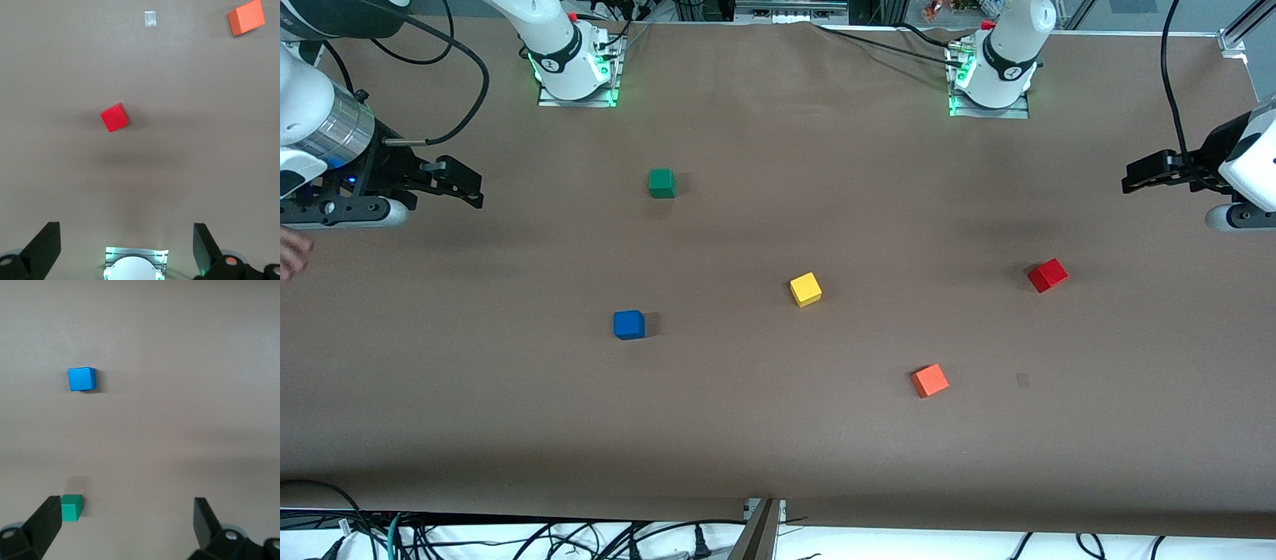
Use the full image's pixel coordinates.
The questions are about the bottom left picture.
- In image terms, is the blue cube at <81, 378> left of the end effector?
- yes
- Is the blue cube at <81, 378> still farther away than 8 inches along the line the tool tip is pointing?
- yes
